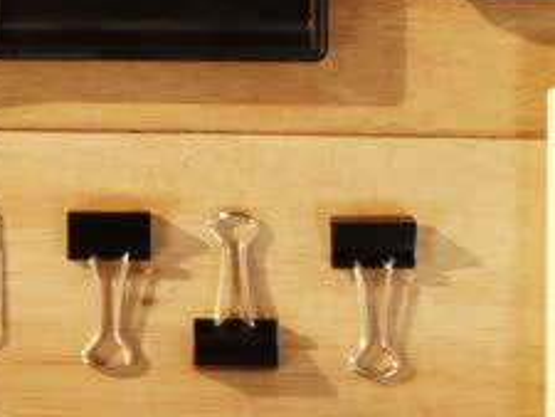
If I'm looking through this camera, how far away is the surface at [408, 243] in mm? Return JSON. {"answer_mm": 466}
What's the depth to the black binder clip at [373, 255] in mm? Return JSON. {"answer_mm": 466}
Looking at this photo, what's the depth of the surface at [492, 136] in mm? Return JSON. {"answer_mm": 472}
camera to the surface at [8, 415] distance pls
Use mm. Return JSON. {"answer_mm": 467}
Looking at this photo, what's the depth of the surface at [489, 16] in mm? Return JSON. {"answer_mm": 475}
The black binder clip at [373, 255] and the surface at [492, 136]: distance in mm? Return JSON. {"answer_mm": 39}
